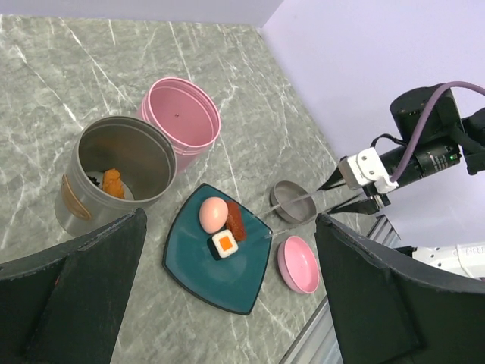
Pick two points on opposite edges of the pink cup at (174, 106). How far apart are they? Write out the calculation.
True size ≈ 10.9 cm
Edges: (157, 81), (204, 151)
Size in the image = sqrt((204 - 157)^2 + (151 - 81)^2) = 84 px
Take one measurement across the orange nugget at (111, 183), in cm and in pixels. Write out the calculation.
True size ≈ 2.6 cm
Edges: (101, 185), (121, 183)
Size in the image = sqrt((121 - 101)^2 + (185 - 183)^2) = 20 px
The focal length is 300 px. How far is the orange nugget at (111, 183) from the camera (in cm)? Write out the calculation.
Depth = focal length * true size / size in the image = 300 * 2.6 / 20 = 39.0 cm
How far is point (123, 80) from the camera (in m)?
0.536
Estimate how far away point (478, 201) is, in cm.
75.2
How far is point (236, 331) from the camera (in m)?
0.472
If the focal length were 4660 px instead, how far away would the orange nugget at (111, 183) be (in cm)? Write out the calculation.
Depth = focal length * true size / size in the image = 4660 * 2.6 / 20 = 605.8 cm
